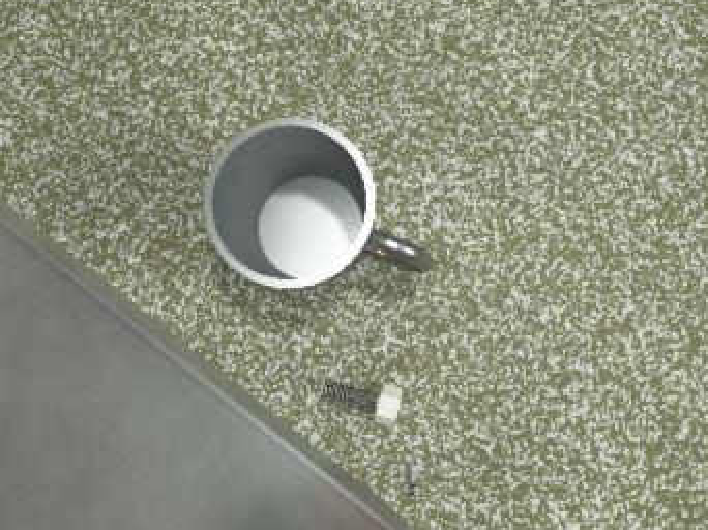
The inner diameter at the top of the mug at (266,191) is 7.0 cm.
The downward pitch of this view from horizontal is 85 degrees.
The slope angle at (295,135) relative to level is 88 degrees.
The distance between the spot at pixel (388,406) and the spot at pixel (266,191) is 13.6 cm.
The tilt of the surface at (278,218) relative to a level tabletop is 0 degrees.
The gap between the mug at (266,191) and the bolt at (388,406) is 5.0 cm.
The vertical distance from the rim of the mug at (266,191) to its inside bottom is 9.1 cm.
